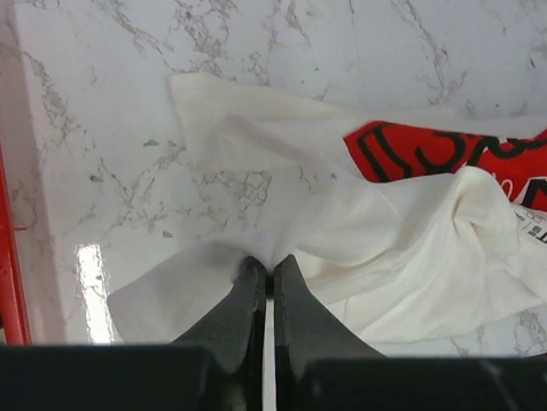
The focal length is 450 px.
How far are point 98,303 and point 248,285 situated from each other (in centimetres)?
36.3

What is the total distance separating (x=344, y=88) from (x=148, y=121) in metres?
0.215

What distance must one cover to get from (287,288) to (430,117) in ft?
1.520

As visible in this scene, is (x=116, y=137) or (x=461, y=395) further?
(x=116, y=137)

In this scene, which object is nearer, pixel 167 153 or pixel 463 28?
pixel 167 153

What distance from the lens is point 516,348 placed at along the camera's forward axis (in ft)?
1.758

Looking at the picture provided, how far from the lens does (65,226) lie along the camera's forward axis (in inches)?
16.70

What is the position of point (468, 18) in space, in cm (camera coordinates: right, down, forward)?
(23.8, -22.8, 54.3)

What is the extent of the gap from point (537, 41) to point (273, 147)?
38.3 cm

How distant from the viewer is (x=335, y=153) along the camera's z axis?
17.79 inches

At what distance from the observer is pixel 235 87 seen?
1.540 feet

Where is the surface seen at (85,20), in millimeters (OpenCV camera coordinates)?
(-184, -182, 438)

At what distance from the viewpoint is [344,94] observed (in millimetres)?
498

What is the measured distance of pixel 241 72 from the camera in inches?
18.60

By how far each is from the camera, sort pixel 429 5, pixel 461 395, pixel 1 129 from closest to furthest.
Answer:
1. pixel 461 395
2. pixel 1 129
3. pixel 429 5

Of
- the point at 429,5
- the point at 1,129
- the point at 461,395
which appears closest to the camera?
the point at 461,395

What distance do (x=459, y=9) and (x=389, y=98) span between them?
0.497ft

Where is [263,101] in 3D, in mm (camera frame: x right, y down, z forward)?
(-11, -109, 472)

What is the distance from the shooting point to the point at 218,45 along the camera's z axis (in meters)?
0.468

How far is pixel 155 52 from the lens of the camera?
0.452 metres

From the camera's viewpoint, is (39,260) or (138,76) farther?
(138,76)

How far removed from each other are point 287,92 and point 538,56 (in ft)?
1.121

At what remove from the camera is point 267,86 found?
1.563 feet
